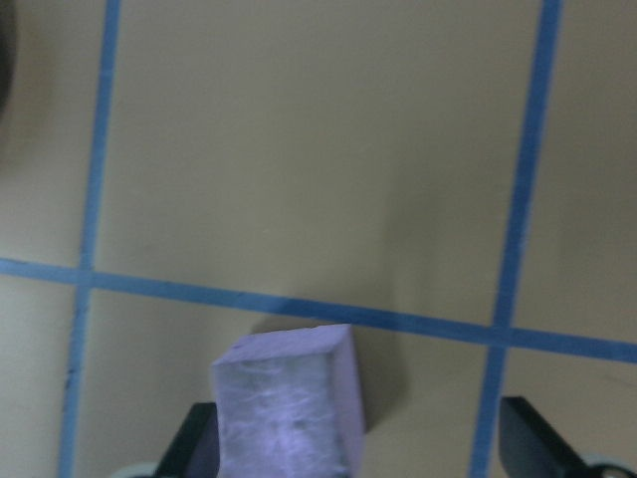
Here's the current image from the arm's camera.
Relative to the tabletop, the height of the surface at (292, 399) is 2.1 in.
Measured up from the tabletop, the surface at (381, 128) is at 0.0 in.
